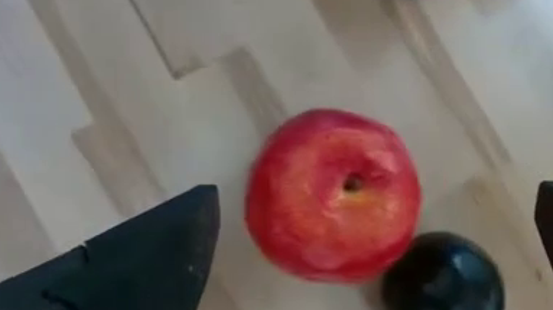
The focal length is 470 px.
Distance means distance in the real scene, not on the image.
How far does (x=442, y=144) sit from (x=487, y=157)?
28 mm

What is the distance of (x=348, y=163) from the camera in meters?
0.188

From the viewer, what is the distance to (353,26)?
265mm

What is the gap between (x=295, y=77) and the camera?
0.852 feet

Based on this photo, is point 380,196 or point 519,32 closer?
point 380,196

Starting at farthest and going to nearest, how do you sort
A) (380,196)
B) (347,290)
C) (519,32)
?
1. (519,32)
2. (347,290)
3. (380,196)

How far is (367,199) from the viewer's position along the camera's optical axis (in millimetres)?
185

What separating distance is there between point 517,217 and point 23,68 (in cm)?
27.6

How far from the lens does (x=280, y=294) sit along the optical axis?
9.68 inches

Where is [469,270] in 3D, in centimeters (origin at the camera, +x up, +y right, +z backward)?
(-5.3, 8.9, -20.9)

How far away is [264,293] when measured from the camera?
24.6 cm

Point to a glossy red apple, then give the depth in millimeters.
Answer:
(332,195), 185 millimeters

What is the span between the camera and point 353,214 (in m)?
0.184

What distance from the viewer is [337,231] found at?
0.183 meters

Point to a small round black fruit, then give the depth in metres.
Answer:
(443,294), 0.207 metres

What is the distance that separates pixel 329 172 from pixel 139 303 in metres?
0.118

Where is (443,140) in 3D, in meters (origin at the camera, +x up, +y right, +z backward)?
(0.008, 0.096, -0.259)

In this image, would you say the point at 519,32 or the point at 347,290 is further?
the point at 519,32

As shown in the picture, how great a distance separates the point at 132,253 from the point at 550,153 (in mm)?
262
